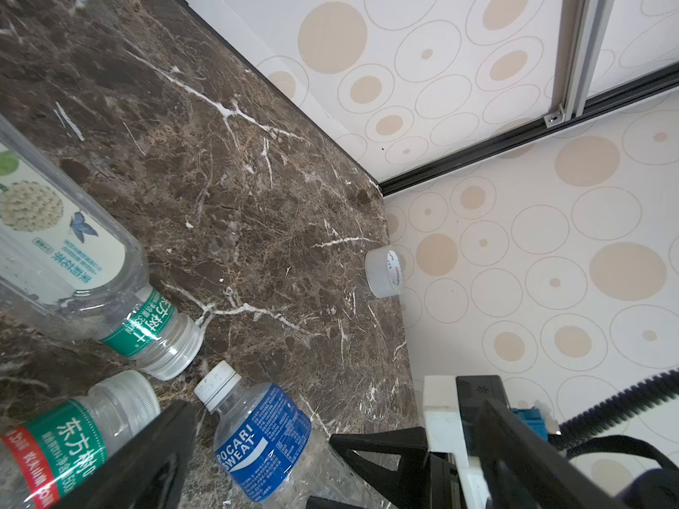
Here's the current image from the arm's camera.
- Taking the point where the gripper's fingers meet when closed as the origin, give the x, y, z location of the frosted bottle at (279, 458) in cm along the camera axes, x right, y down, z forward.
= -3.8, 8.3, 10.5
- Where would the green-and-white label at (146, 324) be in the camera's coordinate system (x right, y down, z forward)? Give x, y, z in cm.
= -11.5, 4.0, 17.4
